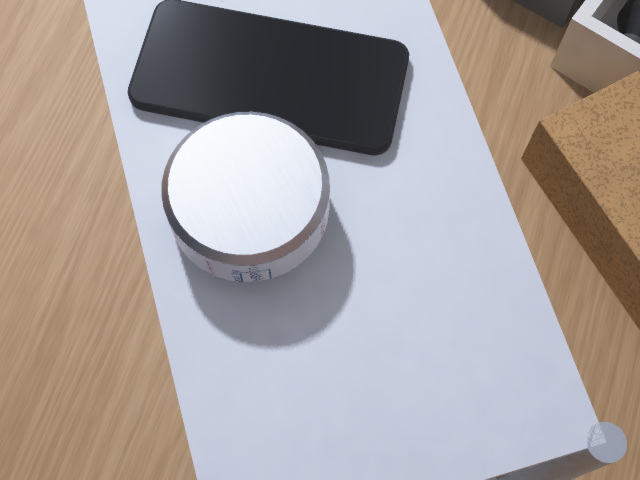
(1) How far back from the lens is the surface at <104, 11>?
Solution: The surface at <104, 11> has a depth from the camera of 0.524 m.
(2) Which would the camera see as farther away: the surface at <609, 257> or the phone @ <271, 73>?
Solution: For the surface at <609, 257> versus the phone @ <271, 73>, the deeper object is the surface at <609, 257>.
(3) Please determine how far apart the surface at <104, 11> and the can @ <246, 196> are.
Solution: A string stretched from the surface at <104, 11> to the can @ <246, 196> would measure 0.165 m.
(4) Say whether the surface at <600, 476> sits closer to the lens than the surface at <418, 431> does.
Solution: no
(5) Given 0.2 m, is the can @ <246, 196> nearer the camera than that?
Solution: no
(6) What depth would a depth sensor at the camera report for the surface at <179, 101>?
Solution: In camera coordinates, the surface at <179, 101> has a depth of 0.494 m.
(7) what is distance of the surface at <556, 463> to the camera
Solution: The z-distance from the camera to the surface at <556, 463> is 0.492 m.
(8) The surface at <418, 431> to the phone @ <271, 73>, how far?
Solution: The Euclidean distance from the surface at <418, 431> to the phone @ <271, 73> measures 0.211 m.
